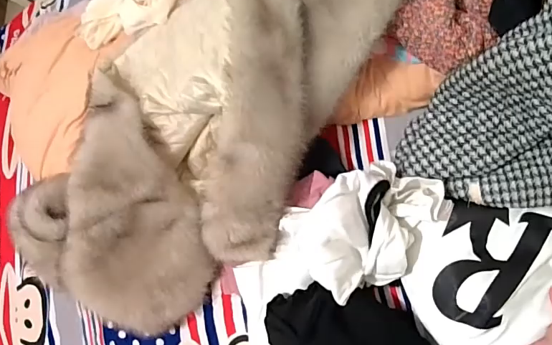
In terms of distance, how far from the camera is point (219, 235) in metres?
0.783

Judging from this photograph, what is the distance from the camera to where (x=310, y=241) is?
64.9cm

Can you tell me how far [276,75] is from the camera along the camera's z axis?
66.9cm

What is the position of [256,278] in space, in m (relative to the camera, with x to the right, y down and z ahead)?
(-0.038, 0.194, 0.797)

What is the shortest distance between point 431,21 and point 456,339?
1.573 feet

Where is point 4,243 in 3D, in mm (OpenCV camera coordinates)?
(-899, 190, 1238)

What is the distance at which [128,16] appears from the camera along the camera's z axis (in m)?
0.871

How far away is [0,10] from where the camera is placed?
2.501 meters

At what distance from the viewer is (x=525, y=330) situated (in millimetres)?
506

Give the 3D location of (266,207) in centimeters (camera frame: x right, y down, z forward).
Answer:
(-1.6, 5.9, 74.9)

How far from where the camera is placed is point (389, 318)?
0.665m

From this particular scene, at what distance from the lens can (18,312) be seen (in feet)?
3.714

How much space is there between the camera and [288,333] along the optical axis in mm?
653
